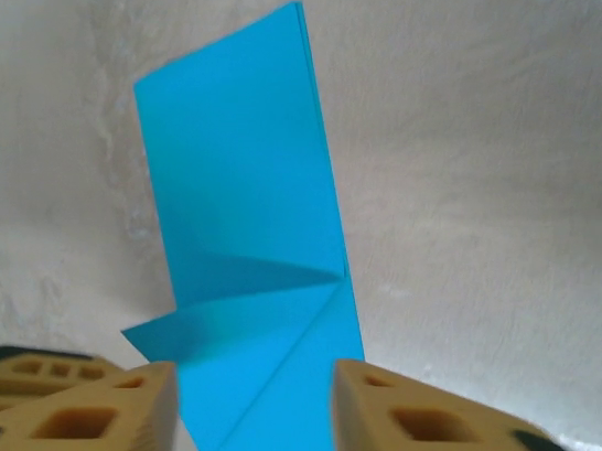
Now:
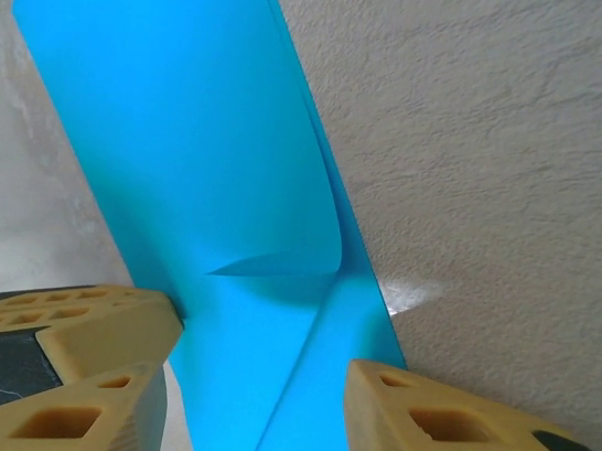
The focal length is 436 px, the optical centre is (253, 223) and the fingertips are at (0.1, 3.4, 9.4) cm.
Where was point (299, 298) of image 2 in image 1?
[298, 302]
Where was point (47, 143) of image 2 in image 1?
[123, 167]
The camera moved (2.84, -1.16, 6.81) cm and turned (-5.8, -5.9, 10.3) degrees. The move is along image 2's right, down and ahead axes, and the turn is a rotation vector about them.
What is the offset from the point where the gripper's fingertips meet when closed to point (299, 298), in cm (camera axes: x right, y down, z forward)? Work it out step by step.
In image 1: (298, 302)
Lens distortion: small
With the camera's turn undone = (298, 302) rotated by (5.8, 5.9, -10.3) degrees = (353, 245)
Parallax in x = 353 - 299 = 54 px
Pixels from centre = 353 - 253 = 100 px
Depth = (focal length * move right - pixels from centre * move ahead) / parallax = (436 * 2.84 - 100 * 6.81) / 54 = (1238.24 - 681) / 54 = 557.24 / 54 = 10.3 cm
Right of the camera = (x - centre x) * depth / focal length = (299 - 253) * 10.3 / 436 = 1.1 cm
Down from the camera = (y - centre y) * depth / focal length = (298 - 223) * 10.3 / 436 = 1.8 cm
From the fingertips = (right, down, depth) - fingertips = (1.1, 1.8, 10.3) - (0.1, 3.4, 9.4) = (1.0, -1.6, 0.9) cm
Would closing now pinch that exact spot? no
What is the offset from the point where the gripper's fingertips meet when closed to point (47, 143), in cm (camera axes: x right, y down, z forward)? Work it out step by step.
In image 1: (123, 167)
Lens distortion: small
With the camera's turn undone = (123, 167) rotated by (5.8, 5.9, -10.3) degrees = (157, 144)
Parallax in x = 157 - 47 = 110 px
Pixels from centre = 157 - 253 = -96 px
Depth = (focal length * move right - pixels from centre * move ahead) / parallax = (436 * 2.84 - (-96) * 6.81) / 110 = (1238.24 - (-653.76)) / 110 = 1892 / 110 = 17.2 cm
Right of the camera = (x - centre x) * depth / focal length = (47 - 253) * 17.2 / 436 = -8.1 cm
Down from the camera = (y - centre y) * depth / focal length = (143 - 223) * 17.2 / 436 = -3.2 cm
From the fingertips = (right, down, depth) - fingertips = (-8.1, -3.2, 17.2) - (0.1, 3.4, 9.4) = (-8.2, -6.6, 7.8) cm
Would closing now pinch that exact spot? no
